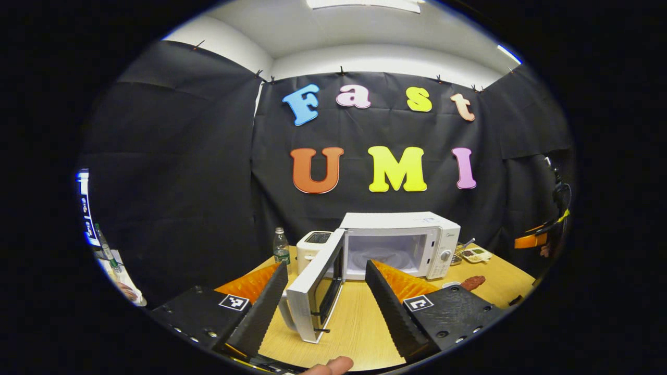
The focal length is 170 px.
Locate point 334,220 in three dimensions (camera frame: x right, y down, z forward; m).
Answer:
(0.022, 0.186, 0.903)

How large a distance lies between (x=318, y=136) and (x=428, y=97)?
83.8 centimetres

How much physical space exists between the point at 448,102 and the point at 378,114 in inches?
22.25

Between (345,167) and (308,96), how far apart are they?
2.056 feet

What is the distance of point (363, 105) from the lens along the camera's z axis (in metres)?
0.917

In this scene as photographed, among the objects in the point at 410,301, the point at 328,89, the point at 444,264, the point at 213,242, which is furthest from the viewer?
the point at 328,89

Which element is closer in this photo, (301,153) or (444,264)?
(444,264)

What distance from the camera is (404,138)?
87.4 cm

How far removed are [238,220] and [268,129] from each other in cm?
65.2

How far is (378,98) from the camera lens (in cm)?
89.7

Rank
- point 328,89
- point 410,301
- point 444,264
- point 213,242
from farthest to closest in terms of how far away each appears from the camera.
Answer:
point 328,89 > point 213,242 > point 444,264 > point 410,301

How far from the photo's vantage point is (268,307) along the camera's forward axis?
7.6 centimetres

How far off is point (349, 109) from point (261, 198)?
0.829 metres

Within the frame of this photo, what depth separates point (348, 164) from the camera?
3.015ft

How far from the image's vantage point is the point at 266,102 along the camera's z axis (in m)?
0.952

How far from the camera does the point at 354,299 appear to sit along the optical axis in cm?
39.2

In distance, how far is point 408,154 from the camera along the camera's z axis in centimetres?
86.7

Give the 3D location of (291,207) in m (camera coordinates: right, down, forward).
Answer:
(-0.226, 0.112, 0.926)

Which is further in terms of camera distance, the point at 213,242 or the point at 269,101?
the point at 269,101

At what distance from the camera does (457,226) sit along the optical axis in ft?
1.302

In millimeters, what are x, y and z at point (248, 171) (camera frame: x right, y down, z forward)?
(-486, -129, 894)

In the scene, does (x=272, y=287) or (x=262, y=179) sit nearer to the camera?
(x=272, y=287)

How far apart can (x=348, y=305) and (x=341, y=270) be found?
0.136 meters
